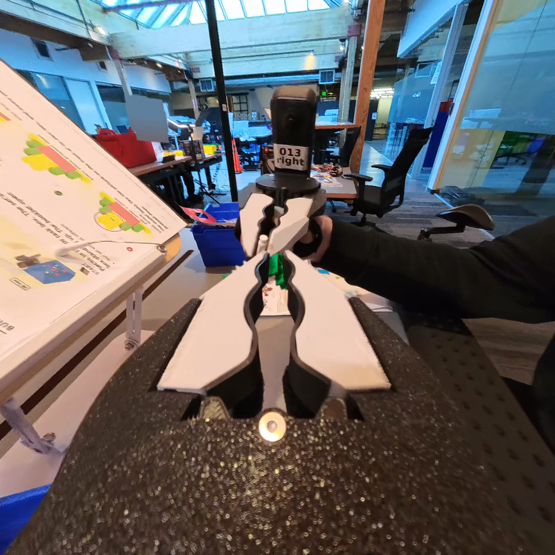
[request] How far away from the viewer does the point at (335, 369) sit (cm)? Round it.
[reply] 7 centimetres or so.
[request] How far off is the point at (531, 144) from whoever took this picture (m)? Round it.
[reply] I'd say 2.15 metres.
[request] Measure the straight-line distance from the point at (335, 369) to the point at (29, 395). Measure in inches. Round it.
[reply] I get 18 inches.
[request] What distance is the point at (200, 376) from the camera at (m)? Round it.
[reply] It's roughly 0.07 metres from the lens.
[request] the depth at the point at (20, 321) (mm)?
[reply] That's 176 millimetres.
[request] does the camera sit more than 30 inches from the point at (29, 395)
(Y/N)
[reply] N
